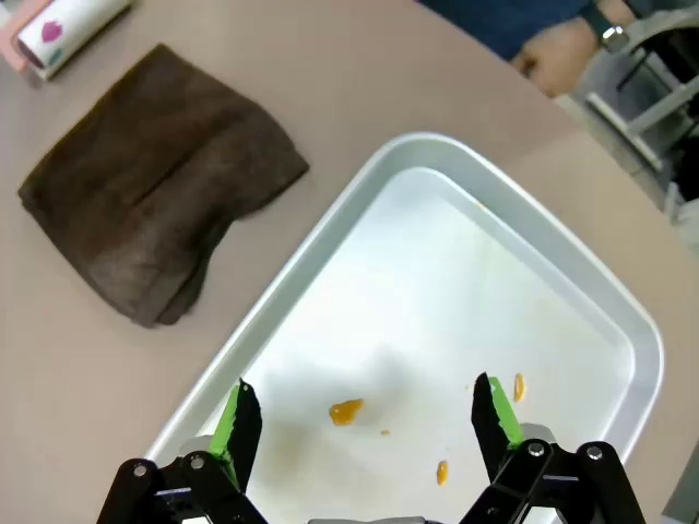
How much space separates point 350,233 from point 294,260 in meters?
0.050

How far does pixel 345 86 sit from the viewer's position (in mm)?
286

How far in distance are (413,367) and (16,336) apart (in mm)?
290

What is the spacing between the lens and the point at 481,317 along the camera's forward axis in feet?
0.876

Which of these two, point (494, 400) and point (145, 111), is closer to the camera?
point (494, 400)

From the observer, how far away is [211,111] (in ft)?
0.833

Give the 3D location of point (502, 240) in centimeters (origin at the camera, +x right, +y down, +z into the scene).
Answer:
(11.2, -2.1, 27.9)

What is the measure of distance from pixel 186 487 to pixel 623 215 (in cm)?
38.2

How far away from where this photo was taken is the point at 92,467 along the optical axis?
212mm

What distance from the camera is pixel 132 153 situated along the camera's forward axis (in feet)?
0.799

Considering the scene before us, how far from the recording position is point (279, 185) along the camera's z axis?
0.254 metres

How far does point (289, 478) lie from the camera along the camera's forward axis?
9.06 inches

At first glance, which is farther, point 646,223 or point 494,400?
point 646,223

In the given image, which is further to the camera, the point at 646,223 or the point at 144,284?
the point at 646,223

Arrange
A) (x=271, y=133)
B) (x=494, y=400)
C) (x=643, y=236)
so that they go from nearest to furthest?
(x=494, y=400) → (x=271, y=133) → (x=643, y=236)

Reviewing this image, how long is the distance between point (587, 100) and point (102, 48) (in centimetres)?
156.9

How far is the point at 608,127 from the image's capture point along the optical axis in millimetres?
1251

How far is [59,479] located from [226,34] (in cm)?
37.3

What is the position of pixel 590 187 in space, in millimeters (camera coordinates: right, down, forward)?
(213, -73, 305)

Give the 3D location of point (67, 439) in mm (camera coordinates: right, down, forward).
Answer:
(-199, 120, 213)

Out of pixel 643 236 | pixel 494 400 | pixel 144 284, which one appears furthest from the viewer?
pixel 643 236

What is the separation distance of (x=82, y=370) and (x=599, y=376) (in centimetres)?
38.9

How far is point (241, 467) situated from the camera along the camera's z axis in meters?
0.107
